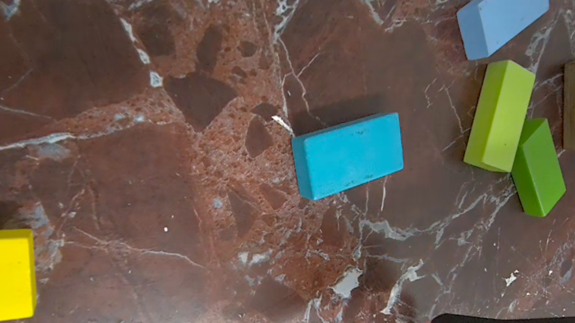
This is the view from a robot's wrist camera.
Hey, how wide's the dark green block at x=539, y=180 (cm)?
Answer:
3.6
Longest visible extent of the dark green block at x=539, y=180 (cm)?
Answer:
6.5
Could you estimate how far the pale blue block at x=512, y=6 is from the camera (cm)?
Answer:
22.9
Let me know the depth of the dark green block at x=539, y=180. I need it in cm.
Answer:
27.0
